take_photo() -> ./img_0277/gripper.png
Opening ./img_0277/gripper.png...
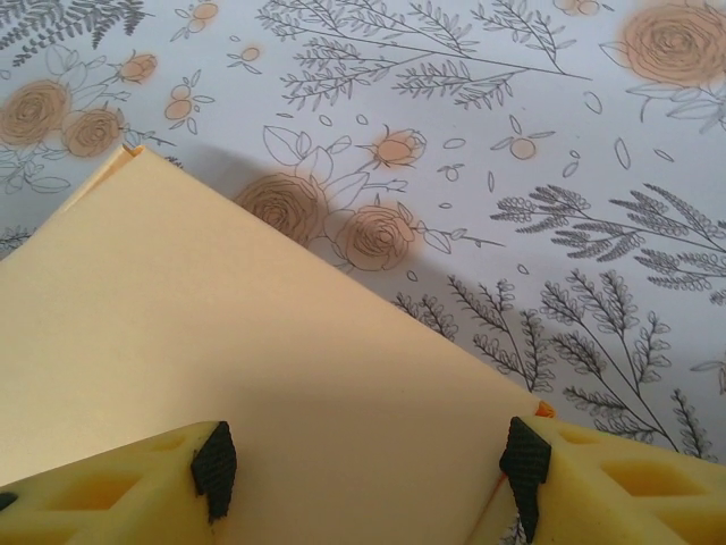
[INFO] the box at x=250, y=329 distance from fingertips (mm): 40
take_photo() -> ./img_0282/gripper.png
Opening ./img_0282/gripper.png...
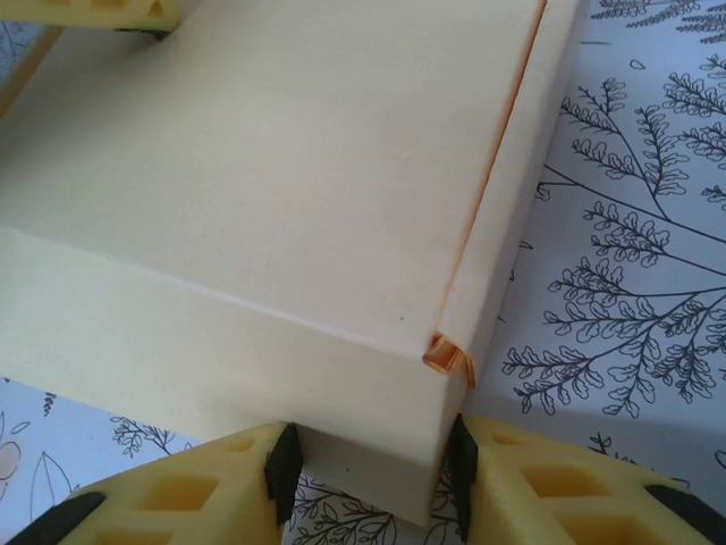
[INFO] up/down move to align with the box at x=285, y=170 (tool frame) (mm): 51 up
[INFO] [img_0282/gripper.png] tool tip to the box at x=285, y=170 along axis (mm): 25
